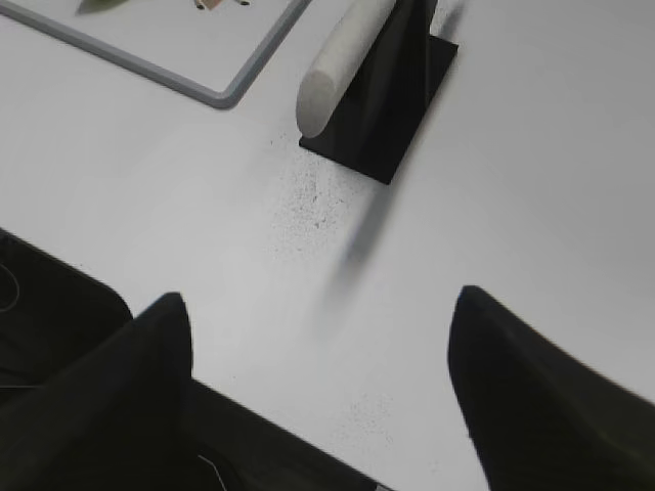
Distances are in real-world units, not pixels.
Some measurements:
Find the distance between the point at column 101, row 195 and the point at column 452, row 461.
Answer: My estimate is 296 mm.
How far away does the point at column 418, row 224 sit from the point where this was shot?
Answer: About 369 mm from the camera.
How far does the camera sit from the point at column 350, row 58?
Answer: Approximately 242 mm.
